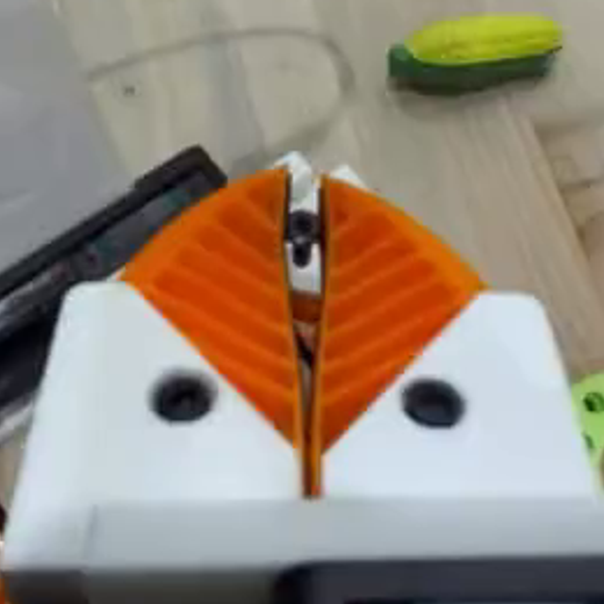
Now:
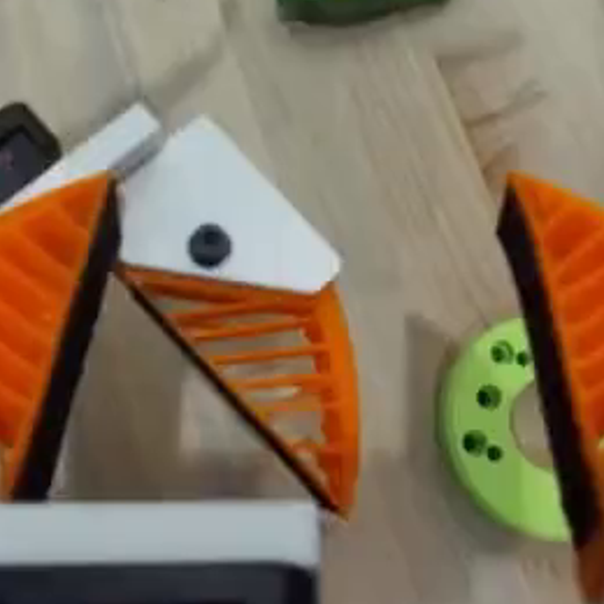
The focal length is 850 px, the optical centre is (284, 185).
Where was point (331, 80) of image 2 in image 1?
[436, 144]
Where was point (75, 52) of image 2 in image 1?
[208, 112]
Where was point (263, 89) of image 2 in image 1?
[374, 150]
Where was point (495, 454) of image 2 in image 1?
hidden
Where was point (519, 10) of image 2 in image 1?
out of view
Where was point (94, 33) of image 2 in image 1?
[224, 96]
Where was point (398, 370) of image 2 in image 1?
hidden
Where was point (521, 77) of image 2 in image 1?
out of view
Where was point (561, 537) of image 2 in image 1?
out of view
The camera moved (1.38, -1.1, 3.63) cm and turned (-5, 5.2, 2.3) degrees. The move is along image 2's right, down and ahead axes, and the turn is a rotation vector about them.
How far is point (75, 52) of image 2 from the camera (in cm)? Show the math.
Match in image 1: (208, 112)
Lens distortion: small
With the camera's turn undone = (208, 112) rotated by (5, -5.2, -2.3) degrees = (124, 40)
Shift in x = 124 − 75 = 49 px
Pixels from centre = 124 − 284 = -160 px
Depth = (focal length × move right − pixels from centre × move ahead) ÷ shift = (850 × 1.38 − (-160) × 3.63) ÷ 49 = (1173 − (-580.8)) ÷ 49 = 1753.8 ÷ 49 = 35.8 cm
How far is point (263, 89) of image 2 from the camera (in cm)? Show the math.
Match in image 1: (374, 150)
Lens distortion: small
With the camera's turn undone = (374, 150) rotated by (5, -5.2, -2.3) degrees = (294, 74)
Shift in x = 294 − 263 = 31 px
Pixels from centre = 294 − 284 = 10 px
Depth = (focal length × move right − pixels from centre × move ahead) ÷ shift = (850 × 1.38 − 10 × 3.63) ÷ 31 = (1173 − 36.3) ÷ 31 = 1136.7 ÷ 31 = 36.7 cm
